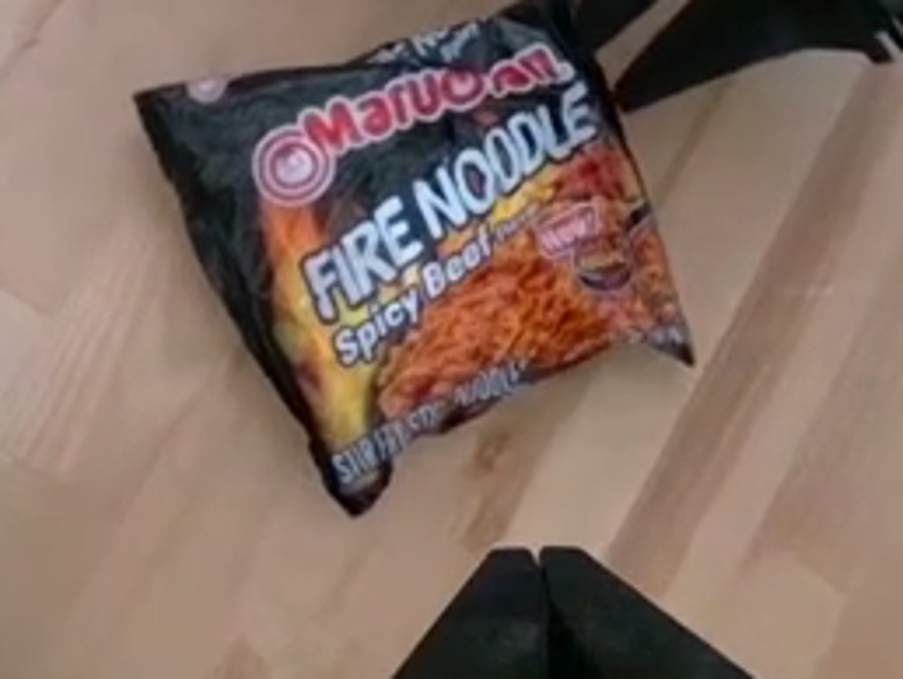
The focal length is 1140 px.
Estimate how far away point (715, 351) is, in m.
0.391
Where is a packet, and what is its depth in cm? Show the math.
Location: (435, 232)
Edges: (228, 310), (638, 168)
Size in the image = sqrt((638 - 228)**2 + (310 - 168)**2) = 434 px
Real size ~ 13.1 cm
Distance from the camera = focal length * real size / size in the image = 1140 * 13.1 / 434 = 34.4 cm
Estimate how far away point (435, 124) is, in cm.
32.7
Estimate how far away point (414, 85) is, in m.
0.326
